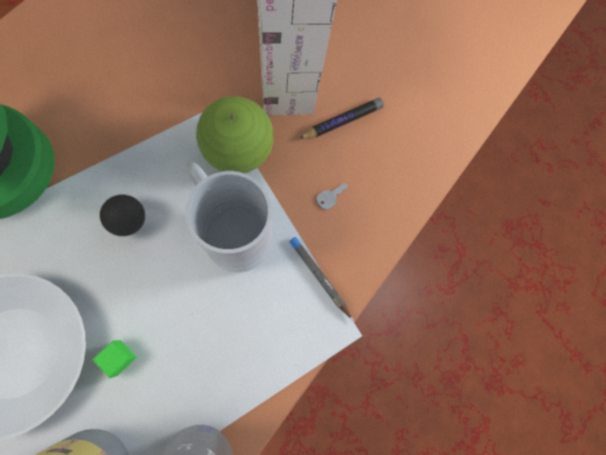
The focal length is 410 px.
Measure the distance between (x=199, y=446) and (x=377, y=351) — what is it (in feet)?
2.856

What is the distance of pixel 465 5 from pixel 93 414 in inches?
25.54

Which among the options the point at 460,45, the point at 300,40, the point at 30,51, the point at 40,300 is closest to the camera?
the point at 300,40

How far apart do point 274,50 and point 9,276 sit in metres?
0.327

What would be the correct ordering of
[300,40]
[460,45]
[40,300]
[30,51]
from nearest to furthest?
[300,40] < [40,300] < [30,51] < [460,45]

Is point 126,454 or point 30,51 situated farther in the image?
point 30,51

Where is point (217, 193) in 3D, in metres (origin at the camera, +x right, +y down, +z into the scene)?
(-0.078, -0.031, 0.376)

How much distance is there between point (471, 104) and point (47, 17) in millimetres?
523

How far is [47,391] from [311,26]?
405 mm

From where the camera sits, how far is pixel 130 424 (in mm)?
389

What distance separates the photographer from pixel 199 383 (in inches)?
15.87

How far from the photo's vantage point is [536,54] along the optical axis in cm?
53.7

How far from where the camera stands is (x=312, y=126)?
47.2 cm

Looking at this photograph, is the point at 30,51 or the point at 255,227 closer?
the point at 255,227

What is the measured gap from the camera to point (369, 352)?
112.4 centimetres

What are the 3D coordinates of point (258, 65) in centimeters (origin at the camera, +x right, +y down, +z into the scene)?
(-5.3, -19.6, 49.8)

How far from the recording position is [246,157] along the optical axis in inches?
15.98

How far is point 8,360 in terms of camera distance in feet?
1.281

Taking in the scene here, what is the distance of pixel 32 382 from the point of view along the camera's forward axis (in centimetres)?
38.7

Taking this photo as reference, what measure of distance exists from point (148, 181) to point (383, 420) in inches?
36.53

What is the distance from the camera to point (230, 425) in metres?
0.399

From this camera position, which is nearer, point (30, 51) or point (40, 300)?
point (40, 300)

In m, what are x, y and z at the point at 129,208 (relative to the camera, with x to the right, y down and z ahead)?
(-0.169, -0.019, 0.400)
